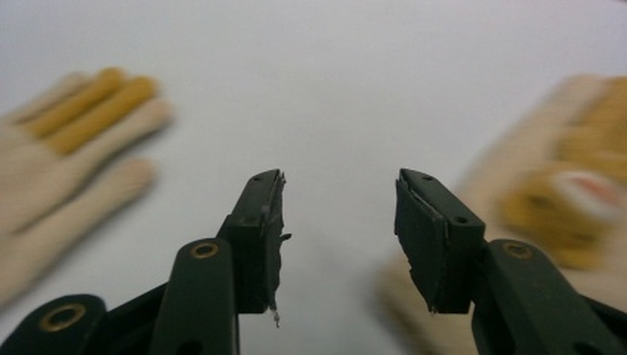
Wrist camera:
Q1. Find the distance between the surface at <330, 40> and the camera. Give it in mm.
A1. 224 mm.

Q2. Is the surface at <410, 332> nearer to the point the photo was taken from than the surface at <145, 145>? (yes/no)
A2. Yes.

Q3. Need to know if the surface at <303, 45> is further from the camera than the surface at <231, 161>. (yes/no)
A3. Yes.

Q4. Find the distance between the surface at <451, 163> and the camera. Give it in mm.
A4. 175 mm.

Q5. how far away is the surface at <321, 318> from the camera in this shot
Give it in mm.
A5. 141 mm.

